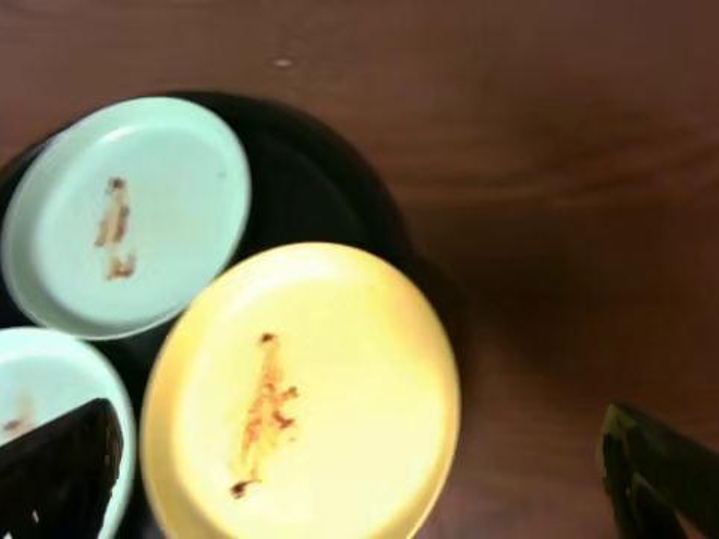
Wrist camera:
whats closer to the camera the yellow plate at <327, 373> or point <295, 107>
The yellow plate at <327, 373>
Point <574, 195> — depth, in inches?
12.3 inches
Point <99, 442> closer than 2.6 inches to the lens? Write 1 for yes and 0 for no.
0
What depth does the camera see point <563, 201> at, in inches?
12.3 inches
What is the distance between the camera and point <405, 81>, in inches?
14.4 inches
